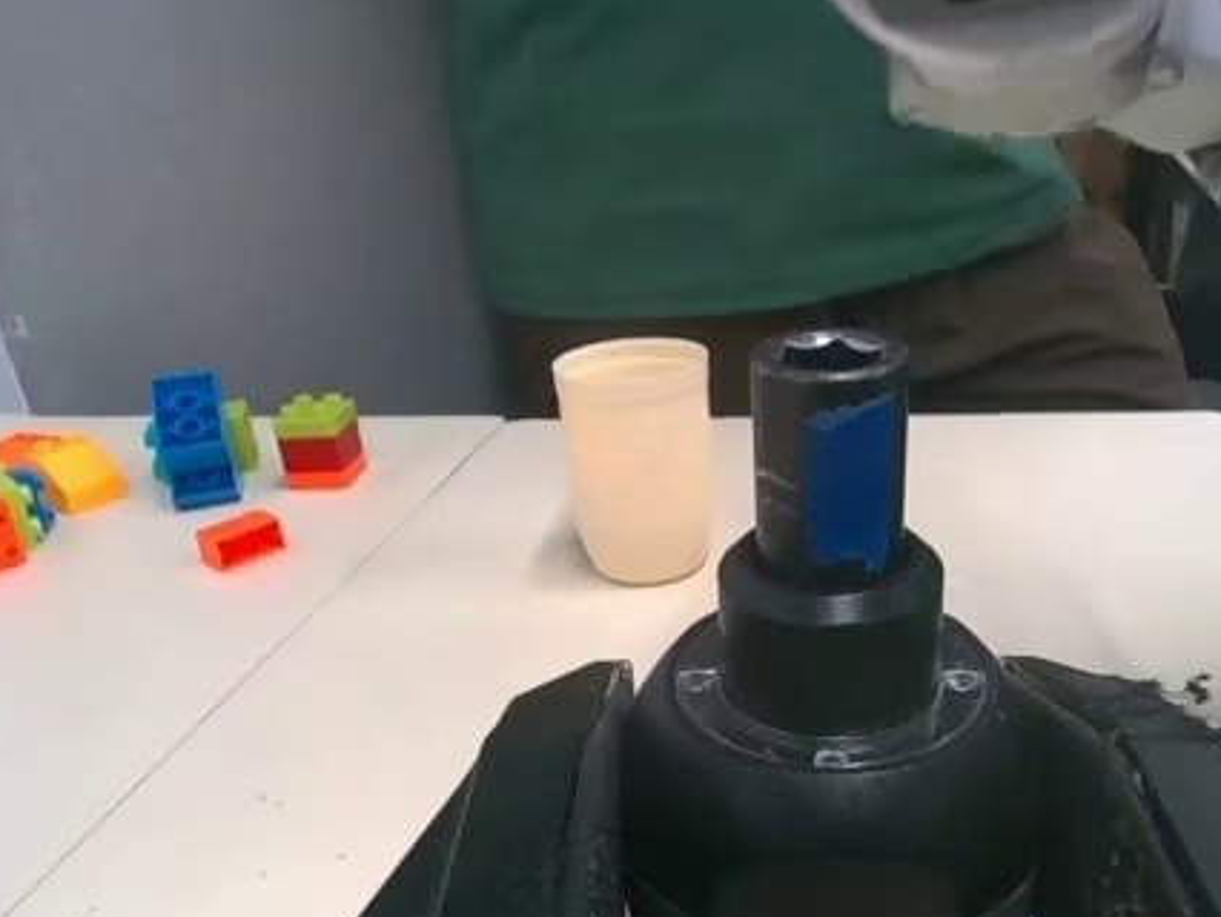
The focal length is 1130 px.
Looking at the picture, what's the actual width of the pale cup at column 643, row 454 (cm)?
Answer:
5.6
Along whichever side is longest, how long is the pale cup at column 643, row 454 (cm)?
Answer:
10.1
